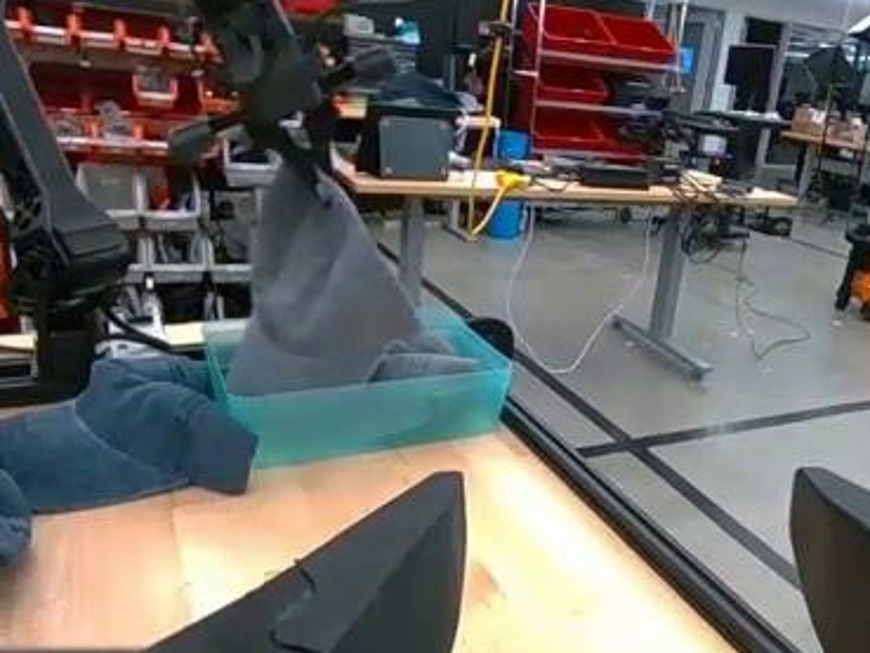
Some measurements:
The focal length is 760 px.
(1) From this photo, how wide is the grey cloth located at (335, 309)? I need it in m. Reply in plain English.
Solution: Maybe 0.140 m.
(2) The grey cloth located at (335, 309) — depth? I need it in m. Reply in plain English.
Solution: Roughly 0.635 m from the viewpoint.
